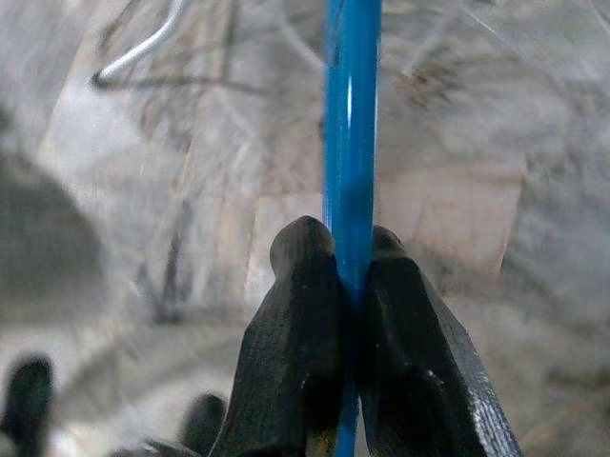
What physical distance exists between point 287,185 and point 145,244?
12.28 inches

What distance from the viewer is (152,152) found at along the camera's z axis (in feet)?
2.711

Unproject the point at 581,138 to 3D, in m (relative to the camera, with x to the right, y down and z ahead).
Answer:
(0.705, -0.221, 0.973)

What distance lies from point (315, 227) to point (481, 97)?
1.044m

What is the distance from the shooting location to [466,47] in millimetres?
1019

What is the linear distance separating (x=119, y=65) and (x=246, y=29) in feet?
1.047

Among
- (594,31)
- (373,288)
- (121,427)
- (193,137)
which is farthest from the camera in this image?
(594,31)

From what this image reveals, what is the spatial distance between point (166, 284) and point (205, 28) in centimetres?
63.3

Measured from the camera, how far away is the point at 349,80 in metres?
0.067

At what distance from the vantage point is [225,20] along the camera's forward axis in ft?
3.153

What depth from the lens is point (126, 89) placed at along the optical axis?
2.851ft

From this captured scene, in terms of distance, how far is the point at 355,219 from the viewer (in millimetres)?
69

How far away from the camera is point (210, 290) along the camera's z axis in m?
0.746

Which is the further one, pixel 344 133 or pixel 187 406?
pixel 187 406

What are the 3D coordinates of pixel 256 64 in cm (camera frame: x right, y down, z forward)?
(-11.2, -38.8, 92.9)

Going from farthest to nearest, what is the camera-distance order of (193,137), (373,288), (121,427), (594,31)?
(594,31) → (193,137) → (121,427) → (373,288)

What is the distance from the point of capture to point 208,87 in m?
0.893

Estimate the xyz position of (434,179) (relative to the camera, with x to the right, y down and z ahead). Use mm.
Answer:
(300, -106, 887)

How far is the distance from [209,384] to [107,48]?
2.568 feet

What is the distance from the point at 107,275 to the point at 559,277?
956 mm

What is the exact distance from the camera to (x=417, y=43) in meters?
1.002

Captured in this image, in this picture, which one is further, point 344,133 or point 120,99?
point 120,99
